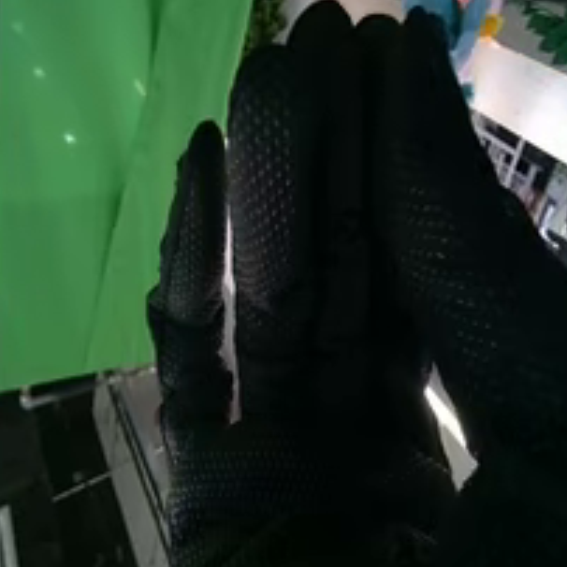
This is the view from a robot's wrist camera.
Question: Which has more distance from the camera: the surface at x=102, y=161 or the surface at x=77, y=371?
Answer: the surface at x=77, y=371

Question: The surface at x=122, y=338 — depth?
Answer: 1.35m

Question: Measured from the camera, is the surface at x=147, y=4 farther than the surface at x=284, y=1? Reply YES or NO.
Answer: NO

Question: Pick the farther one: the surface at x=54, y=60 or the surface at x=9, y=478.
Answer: the surface at x=9, y=478

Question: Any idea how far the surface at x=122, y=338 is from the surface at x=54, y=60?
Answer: 0.64m

